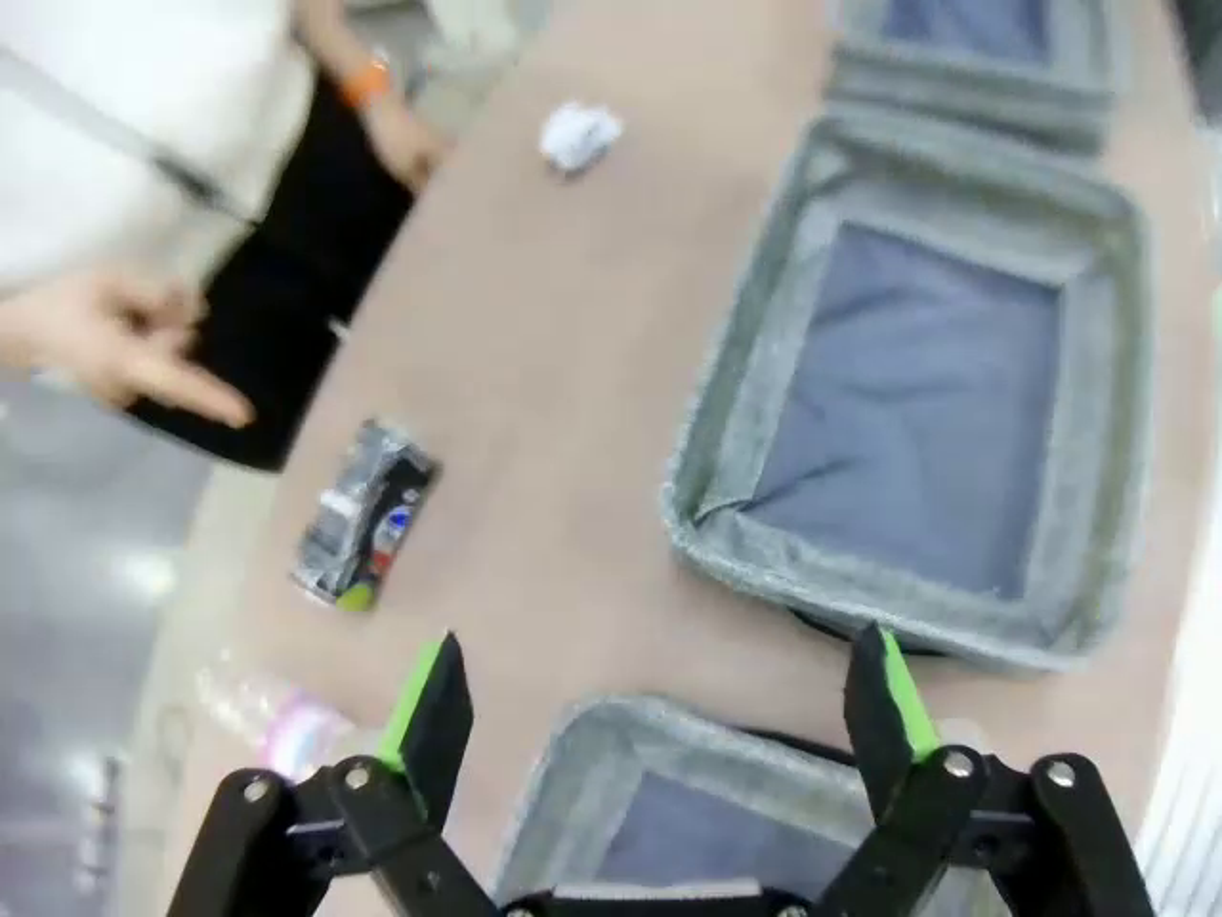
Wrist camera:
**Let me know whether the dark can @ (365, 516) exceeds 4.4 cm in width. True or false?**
True

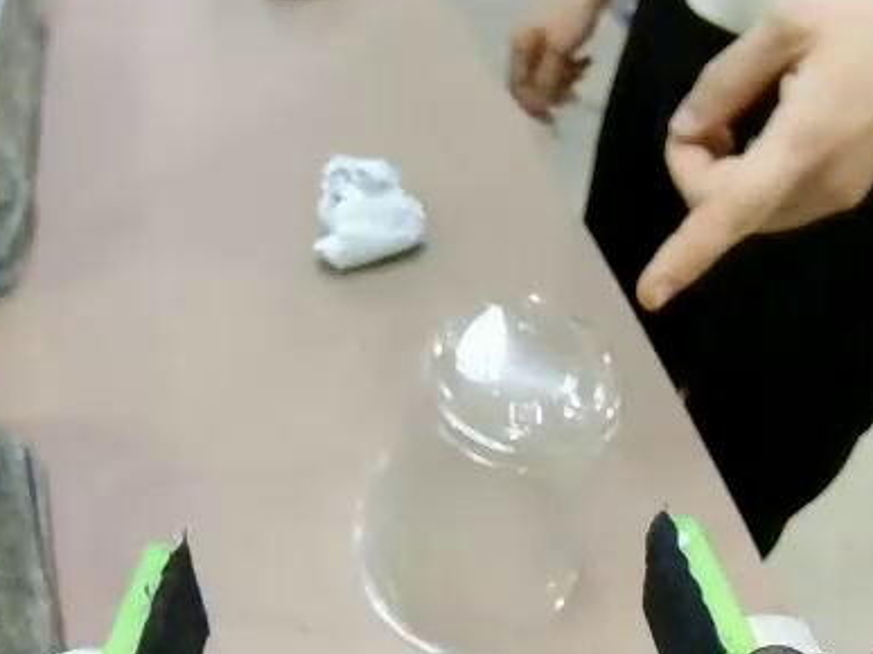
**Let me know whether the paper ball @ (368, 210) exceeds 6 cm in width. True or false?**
False

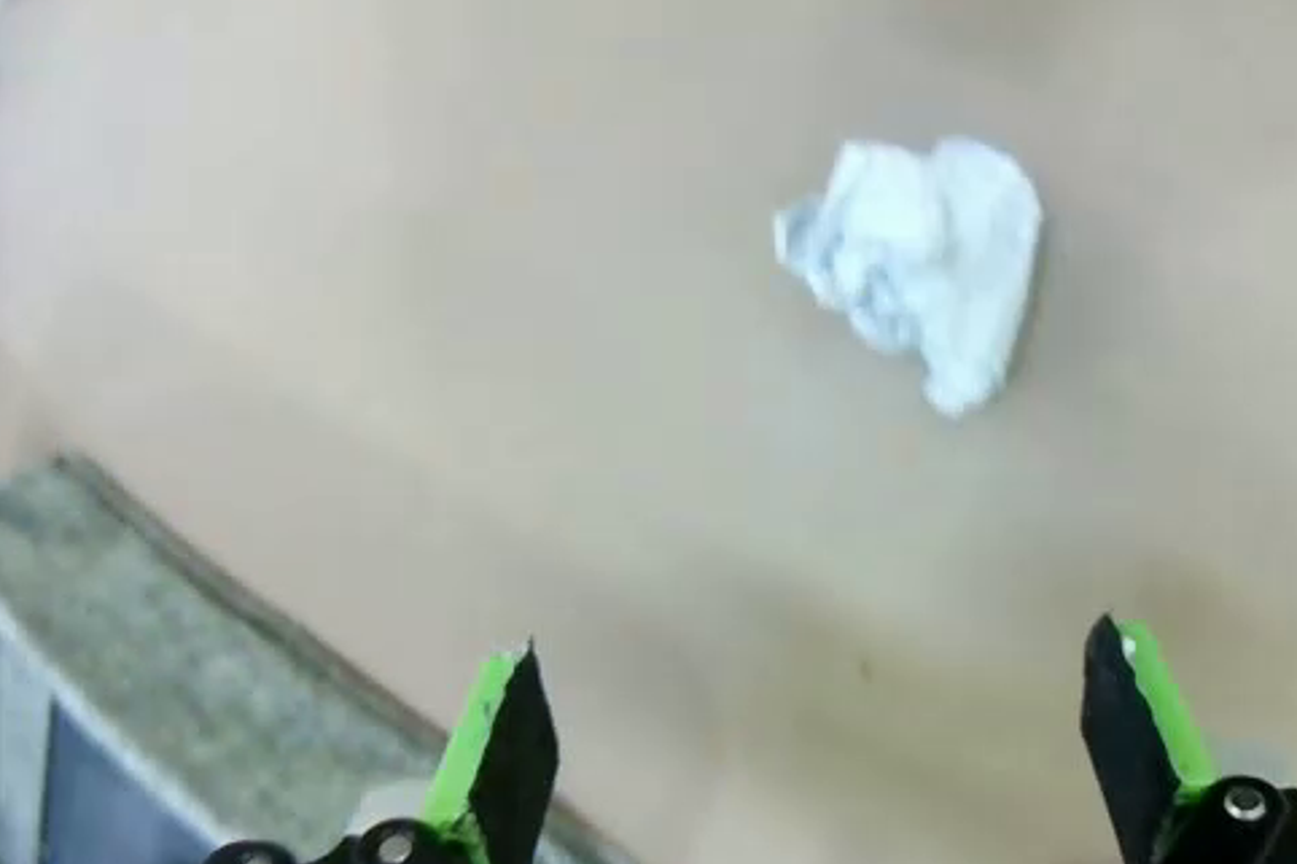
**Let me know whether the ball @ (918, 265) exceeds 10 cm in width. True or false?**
False

